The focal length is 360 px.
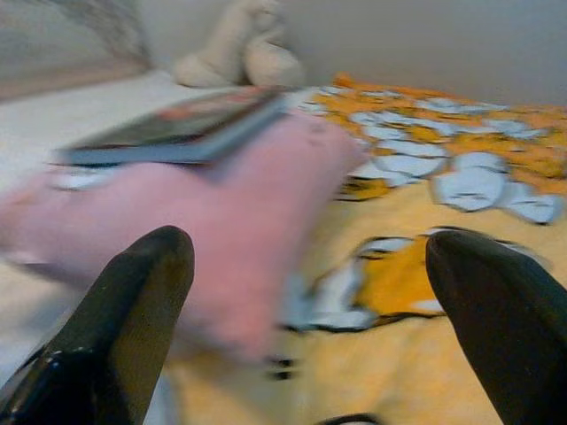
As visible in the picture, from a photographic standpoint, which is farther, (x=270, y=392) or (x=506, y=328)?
(x=270, y=392)

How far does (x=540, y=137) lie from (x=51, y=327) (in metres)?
0.916

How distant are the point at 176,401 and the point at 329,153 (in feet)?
0.860

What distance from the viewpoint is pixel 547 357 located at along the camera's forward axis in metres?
0.062

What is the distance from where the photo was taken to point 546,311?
0.062 m

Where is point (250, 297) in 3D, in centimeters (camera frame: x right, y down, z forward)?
(-1.9, 5.1, 20.8)

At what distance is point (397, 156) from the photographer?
631 millimetres

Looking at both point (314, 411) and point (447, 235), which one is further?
point (314, 411)

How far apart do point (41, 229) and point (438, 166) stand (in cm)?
54.6

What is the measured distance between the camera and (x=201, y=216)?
0.745 feet

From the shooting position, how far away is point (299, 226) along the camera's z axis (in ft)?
0.909

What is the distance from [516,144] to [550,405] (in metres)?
0.789

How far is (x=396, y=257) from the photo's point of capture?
35.5cm

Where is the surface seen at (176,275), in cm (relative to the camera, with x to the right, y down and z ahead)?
(-2.7, 1.7, 9.1)

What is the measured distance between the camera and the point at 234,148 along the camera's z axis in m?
0.284

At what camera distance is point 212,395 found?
0.222m

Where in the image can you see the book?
(177, 128)

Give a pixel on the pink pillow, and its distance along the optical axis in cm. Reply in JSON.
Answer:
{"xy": [239, 203], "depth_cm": 24.8}
